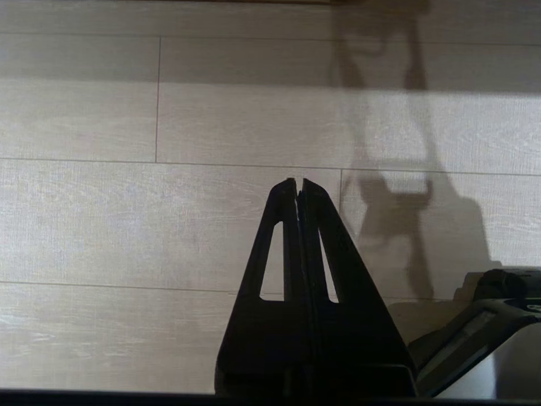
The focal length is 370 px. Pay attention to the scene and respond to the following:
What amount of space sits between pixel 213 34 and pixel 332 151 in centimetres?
25.7

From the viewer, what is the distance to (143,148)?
0.570 m

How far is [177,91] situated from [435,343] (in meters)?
0.489

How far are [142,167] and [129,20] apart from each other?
228mm

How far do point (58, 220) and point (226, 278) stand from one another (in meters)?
0.282

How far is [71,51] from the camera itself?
1.860ft

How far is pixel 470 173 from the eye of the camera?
1.850 ft

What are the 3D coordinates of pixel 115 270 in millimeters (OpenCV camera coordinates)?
(-246, 107, 575)

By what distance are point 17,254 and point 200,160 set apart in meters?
0.334

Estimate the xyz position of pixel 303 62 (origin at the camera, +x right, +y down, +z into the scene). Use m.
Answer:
(0.050, -0.215, 0.564)

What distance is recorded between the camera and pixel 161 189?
571 mm

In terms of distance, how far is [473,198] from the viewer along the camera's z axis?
56.5 centimetres

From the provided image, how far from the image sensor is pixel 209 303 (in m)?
0.573

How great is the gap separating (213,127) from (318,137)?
16.3 cm

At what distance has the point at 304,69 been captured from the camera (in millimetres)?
564

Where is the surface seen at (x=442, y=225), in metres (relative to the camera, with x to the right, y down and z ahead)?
(0.264, 0.034, 0.567)

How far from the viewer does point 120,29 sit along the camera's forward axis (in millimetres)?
566

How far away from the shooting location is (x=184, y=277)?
57.3 cm
